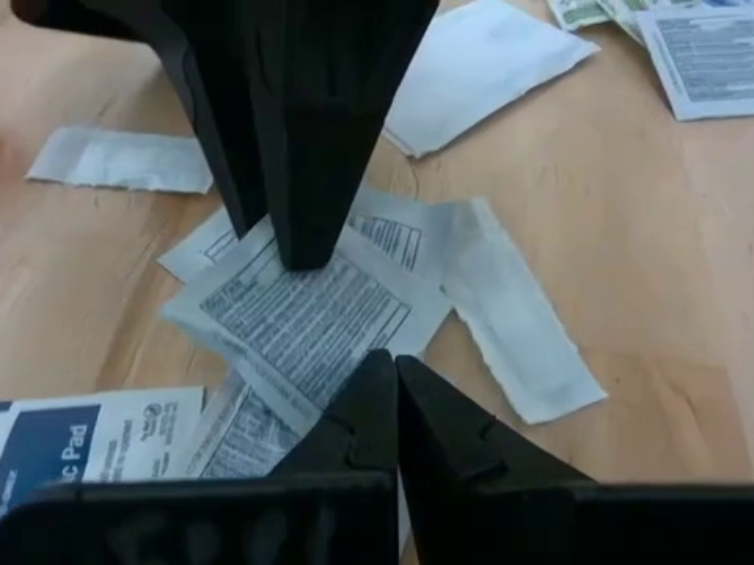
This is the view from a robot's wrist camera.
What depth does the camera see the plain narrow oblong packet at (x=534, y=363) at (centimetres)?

About 11.7 cm.

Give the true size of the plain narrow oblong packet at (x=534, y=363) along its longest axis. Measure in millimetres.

About 55 mm, I think.

